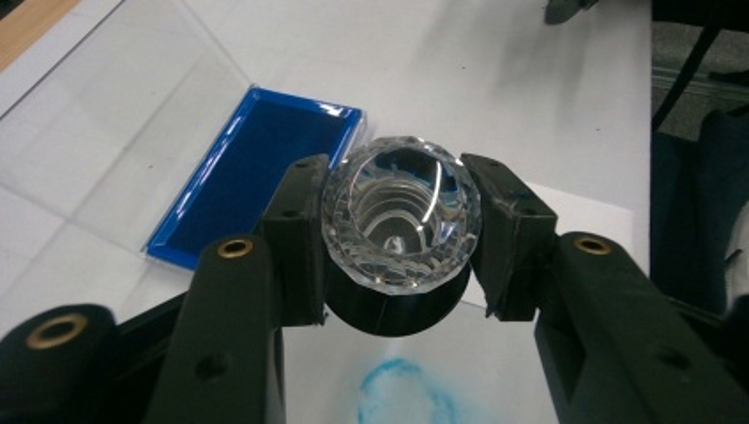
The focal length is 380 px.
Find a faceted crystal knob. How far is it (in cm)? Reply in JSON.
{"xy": [401, 205], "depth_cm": 10.1}
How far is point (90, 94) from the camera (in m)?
0.193
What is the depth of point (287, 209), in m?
0.084
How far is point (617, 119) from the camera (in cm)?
25.5
